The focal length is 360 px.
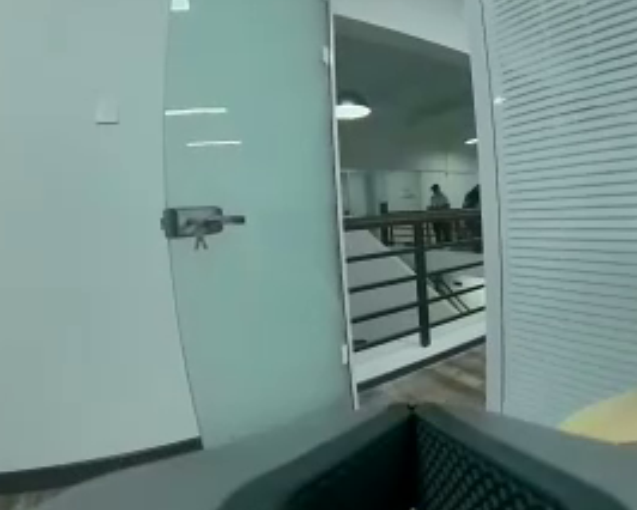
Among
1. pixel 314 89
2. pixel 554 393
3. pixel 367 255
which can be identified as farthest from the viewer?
pixel 367 255

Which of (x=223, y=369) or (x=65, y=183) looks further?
(x=65, y=183)

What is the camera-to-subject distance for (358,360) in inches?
85.22

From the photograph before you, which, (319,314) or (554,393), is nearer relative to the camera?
(554,393)

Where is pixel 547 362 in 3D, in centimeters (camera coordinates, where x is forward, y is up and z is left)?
(75.0, -27.6, -53.8)

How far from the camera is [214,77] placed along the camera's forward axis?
38.49 inches

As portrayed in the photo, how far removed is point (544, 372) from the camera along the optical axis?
76.1 centimetres

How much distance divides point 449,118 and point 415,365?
2.290 meters

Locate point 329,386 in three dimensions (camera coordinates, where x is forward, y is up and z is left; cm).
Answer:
(158.7, -58.6, -3.7)

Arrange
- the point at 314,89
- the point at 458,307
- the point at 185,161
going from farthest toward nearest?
the point at 458,307 > the point at 314,89 > the point at 185,161

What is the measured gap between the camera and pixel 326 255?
1597mm

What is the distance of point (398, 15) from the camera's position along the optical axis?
1.950 meters

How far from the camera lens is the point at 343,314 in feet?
5.669

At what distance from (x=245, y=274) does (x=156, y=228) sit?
1.865 ft

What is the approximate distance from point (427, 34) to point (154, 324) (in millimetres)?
2290

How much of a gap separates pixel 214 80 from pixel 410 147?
2350 millimetres

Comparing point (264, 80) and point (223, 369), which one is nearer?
point (223, 369)

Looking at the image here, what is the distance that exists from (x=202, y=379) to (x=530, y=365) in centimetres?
84.6

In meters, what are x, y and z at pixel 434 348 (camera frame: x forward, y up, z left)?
(2.256, -0.626, -0.740)

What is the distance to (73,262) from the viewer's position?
1.333 meters

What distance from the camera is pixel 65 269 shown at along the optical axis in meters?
1.322

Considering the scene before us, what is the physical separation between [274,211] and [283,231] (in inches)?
3.31

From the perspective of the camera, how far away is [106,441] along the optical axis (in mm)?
1415
